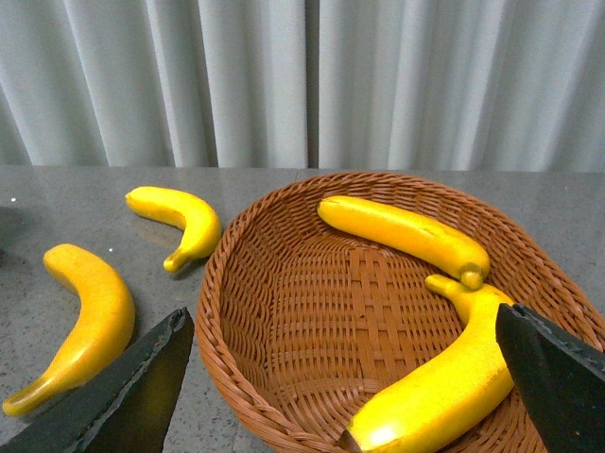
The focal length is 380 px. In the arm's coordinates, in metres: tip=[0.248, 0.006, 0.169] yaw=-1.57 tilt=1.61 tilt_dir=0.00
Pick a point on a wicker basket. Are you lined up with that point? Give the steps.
Wicker basket: at (316, 315)
Spot straight below the gripper: below the picture
Error right in the picture ≈ -0.001 m
Error up in the picture ≈ 0.162 m
Picture right, in the arm's axes = (cos(yaw), sin(yaw)) = (cos(-1.57), sin(-1.57)) = (0.001, -1.000)
Picture up, in the arm's axes = (-sin(yaw), cos(yaw)) = (1.000, 0.001)
Move = error right * picture right + error up * picture up = -0.001 * (0.001, -1.000) + 0.162 * (1.000, 0.001) = (0.162, 0.001) m
Goal = tip + move = (0.248, 0.006) + (0.162, 0.001) = (0.410, 0.007) m
Length of the move = sqrt(0.162^2 + 0.001^2) = 0.162 m
Lined up (within 0.02 m)? 0.162 >= 0.02, so no
